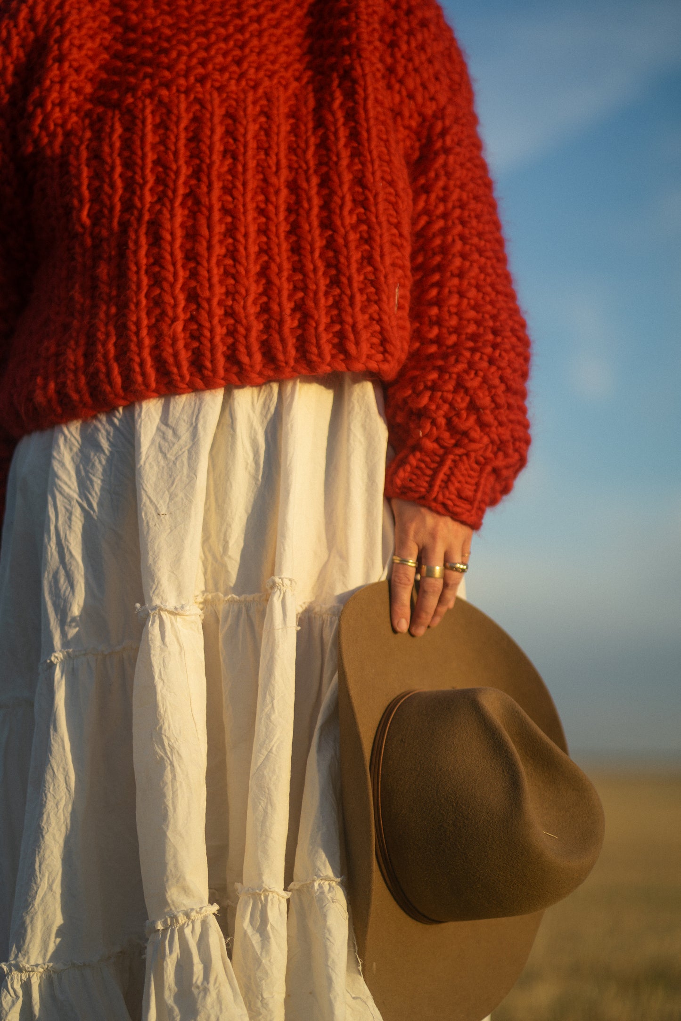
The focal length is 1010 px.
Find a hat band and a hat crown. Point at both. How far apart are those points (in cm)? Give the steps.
Hat band: pixel (379, 819), depth ≈ 76.0 cm
Hat crown: pixel (481, 807), depth ≈ 74.7 cm
Gap across the image ≈ 7.6 cm
Depth gap = 76.0 - 74.7 = 1.3 cm
Distance = √(gap across the image² + depth gap²) = √(7.6² + 1.3²) = 7.7 cm
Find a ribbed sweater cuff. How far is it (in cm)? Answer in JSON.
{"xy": [443, 482], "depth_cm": 83.3}
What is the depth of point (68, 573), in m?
0.824
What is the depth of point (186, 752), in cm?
74.3
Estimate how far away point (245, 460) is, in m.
0.827
